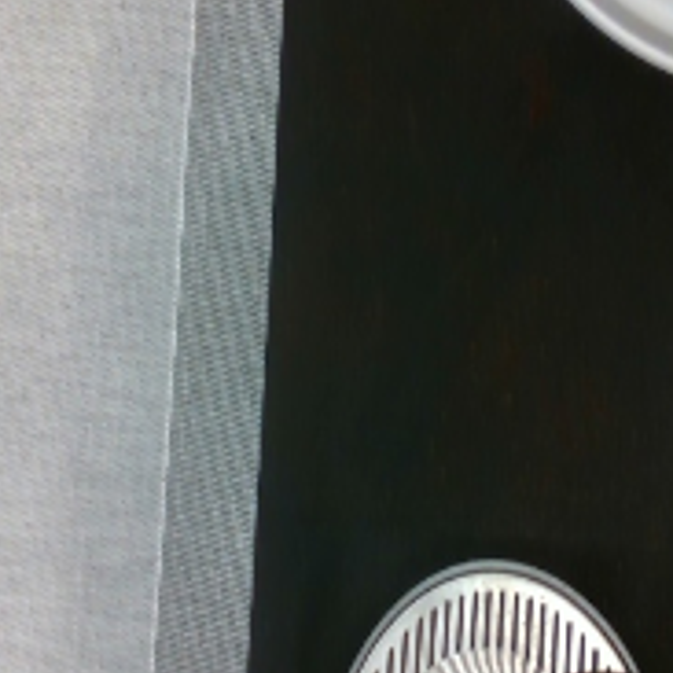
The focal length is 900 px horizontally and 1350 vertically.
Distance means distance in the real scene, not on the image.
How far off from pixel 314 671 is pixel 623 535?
14.6cm

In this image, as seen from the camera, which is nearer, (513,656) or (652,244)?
(513,656)

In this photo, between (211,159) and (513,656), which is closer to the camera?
(513,656)

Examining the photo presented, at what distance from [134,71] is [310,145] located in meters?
0.087

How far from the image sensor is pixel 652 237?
0.421 meters

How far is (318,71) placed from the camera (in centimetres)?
43.5

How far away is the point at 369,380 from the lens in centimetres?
41.8

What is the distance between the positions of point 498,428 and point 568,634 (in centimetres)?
7.0

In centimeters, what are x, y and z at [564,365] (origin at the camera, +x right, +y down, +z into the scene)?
(10.6, 0.9, 41.6)

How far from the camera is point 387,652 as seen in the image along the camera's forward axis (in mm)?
381

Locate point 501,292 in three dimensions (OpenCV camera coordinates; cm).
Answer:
(7.8, -1.4, 42.0)

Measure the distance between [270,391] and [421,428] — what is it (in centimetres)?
7.1

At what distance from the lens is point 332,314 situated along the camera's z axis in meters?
0.422

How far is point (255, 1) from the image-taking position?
0.440 m

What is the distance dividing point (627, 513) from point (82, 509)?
0.812 ft

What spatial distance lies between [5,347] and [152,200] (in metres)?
0.080

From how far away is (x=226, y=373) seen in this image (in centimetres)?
42.2

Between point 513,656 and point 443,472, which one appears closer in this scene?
point 513,656

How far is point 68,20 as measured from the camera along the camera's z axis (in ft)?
1.451

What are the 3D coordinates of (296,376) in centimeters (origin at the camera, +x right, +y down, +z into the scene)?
(-1.9, 1.3, 42.0)

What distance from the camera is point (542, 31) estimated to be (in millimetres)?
432
